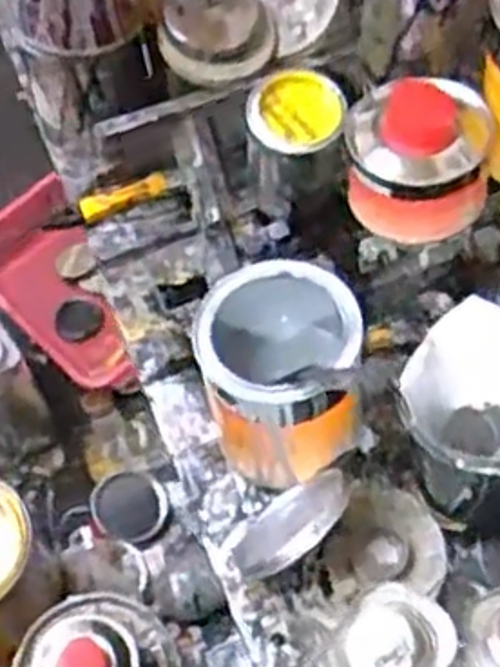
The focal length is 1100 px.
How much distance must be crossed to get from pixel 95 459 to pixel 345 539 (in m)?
0.783

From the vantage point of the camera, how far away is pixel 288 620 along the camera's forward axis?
754 mm

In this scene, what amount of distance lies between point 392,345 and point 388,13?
25.1cm

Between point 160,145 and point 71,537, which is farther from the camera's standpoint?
point 71,537

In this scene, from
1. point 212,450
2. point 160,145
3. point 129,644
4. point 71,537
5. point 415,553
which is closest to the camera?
point 415,553

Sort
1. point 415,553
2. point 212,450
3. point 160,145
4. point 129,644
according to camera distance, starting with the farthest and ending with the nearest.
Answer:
1. point 129,644
2. point 160,145
3. point 212,450
4. point 415,553

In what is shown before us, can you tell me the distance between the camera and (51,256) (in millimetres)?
1599

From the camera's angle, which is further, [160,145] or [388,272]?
[160,145]

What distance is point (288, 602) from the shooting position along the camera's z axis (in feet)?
2.483

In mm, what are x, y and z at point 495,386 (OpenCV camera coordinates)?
(172, 38, 775)

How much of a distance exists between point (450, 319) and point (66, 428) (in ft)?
2.810

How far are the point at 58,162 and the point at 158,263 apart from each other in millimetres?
146

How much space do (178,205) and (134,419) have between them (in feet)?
2.066

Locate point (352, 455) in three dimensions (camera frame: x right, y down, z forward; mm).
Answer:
(75, 90, 804)

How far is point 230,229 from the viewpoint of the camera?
0.939 m

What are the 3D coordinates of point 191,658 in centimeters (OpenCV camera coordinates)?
(-7.2, 39.9, 133.2)

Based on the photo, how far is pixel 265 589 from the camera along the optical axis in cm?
77.7

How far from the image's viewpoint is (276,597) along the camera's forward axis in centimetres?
77.2

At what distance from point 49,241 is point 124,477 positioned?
0.368 m

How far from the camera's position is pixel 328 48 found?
90.7 centimetres

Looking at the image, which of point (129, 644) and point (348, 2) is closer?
point (348, 2)

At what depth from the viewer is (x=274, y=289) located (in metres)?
0.817

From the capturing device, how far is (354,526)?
2.561 feet
